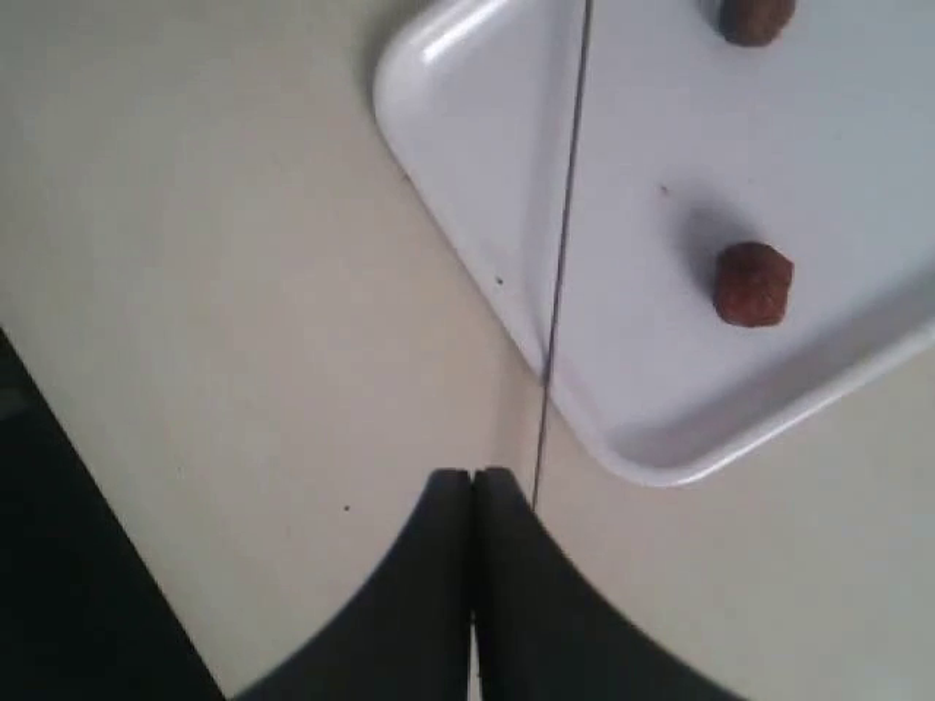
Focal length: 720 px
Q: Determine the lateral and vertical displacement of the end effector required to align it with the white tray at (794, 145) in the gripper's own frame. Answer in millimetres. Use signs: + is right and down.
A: (116, -43)
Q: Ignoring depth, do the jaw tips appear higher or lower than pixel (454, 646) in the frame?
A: higher
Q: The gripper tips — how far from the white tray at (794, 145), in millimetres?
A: 201
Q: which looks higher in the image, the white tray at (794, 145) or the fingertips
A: the white tray at (794, 145)
